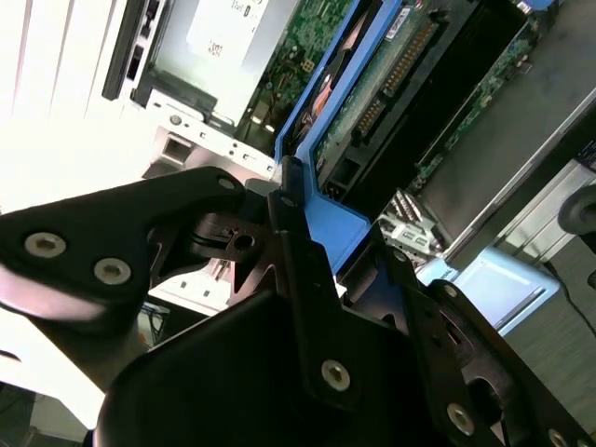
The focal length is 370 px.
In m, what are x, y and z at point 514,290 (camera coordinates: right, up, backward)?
(0.343, -0.109, -0.578)

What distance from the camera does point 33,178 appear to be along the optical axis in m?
0.50

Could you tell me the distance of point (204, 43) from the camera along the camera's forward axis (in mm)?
270

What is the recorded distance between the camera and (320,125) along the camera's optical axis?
0.16 metres

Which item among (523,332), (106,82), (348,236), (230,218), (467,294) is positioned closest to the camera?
(230,218)

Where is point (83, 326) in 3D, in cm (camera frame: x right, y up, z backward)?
(-3.8, -1.9, -6.5)

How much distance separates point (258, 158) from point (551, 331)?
84.88 inches

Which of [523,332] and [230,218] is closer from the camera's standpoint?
[230,218]

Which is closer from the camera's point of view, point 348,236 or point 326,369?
point 326,369

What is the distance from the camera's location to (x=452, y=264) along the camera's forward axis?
0.36m

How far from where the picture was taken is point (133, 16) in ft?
0.81

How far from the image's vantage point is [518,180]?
32.3 centimetres

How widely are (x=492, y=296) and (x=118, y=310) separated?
627mm

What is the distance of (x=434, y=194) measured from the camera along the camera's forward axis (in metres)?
0.46

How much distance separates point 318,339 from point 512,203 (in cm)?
32.4

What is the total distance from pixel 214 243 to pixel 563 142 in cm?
32.0

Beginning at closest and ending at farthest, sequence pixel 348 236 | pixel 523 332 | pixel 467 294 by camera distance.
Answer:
1. pixel 348 236
2. pixel 467 294
3. pixel 523 332

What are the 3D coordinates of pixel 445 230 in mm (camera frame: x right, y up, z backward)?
(157, -10, -389)

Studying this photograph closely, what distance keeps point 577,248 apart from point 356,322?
198.2 centimetres

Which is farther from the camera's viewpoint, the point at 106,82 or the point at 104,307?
the point at 106,82

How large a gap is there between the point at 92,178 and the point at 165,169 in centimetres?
10.9

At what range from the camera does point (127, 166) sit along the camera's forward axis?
489 mm

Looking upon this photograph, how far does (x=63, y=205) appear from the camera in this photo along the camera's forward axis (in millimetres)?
76
